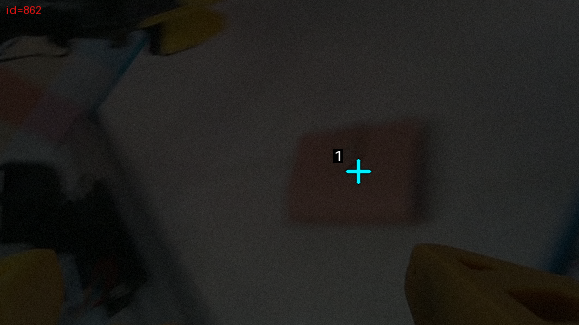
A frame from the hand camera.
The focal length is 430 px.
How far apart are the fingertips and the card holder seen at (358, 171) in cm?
24.7
